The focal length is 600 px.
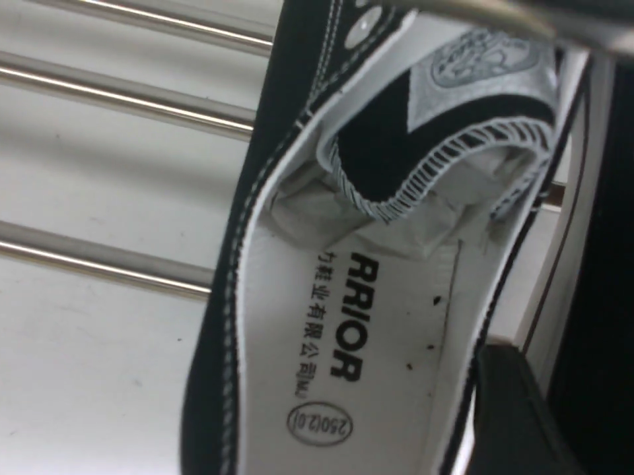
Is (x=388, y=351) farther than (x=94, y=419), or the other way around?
(x=94, y=419)

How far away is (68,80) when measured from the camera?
28.6 cm

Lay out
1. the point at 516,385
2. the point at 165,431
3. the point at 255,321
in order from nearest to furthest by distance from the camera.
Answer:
the point at 516,385, the point at 255,321, the point at 165,431

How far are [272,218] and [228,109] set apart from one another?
0.131 metres

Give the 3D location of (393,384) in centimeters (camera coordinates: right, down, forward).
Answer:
(2.0, 4.0, 15.9)

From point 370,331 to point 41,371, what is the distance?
6.07 inches

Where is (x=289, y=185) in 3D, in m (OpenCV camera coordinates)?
(-0.007, -0.014, 0.163)

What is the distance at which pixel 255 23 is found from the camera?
30.0 cm

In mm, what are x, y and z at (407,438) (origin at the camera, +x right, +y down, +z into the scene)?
(24, 53, 156)

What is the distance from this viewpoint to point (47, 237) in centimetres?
26.4

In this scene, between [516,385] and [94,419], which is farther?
[94,419]

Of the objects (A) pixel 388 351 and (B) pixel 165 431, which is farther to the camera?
(B) pixel 165 431

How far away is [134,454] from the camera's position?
0.239 m

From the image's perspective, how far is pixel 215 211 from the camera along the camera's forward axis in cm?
26.8

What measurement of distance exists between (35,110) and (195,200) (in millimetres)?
85

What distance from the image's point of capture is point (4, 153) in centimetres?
27.5

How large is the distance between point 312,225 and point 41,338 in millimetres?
148

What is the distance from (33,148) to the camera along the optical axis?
0.276m

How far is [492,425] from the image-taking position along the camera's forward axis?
0.084 metres

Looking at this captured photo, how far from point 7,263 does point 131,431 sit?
9.0cm

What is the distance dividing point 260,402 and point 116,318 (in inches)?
4.75

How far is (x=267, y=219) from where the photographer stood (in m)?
0.166

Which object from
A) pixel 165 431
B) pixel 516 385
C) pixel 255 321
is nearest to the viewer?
pixel 516 385
